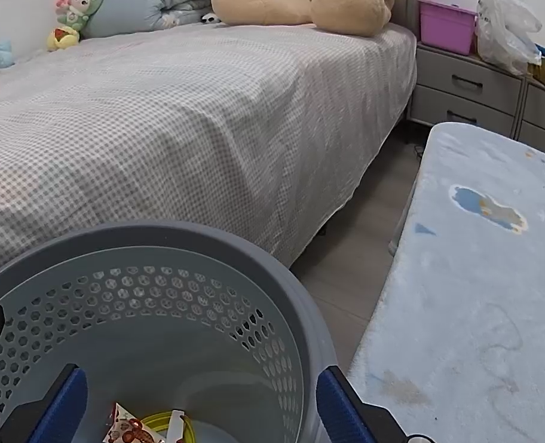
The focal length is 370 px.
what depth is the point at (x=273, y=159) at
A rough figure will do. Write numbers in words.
twenty-one inches
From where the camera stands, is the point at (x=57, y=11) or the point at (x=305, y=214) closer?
the point at (x=305, y=214)
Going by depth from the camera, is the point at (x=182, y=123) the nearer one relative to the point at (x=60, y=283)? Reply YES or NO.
NO
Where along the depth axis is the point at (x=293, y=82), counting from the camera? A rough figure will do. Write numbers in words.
twenty-one inches
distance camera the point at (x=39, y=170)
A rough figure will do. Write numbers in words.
ten inches
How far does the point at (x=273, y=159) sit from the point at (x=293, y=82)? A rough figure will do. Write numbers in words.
five inches
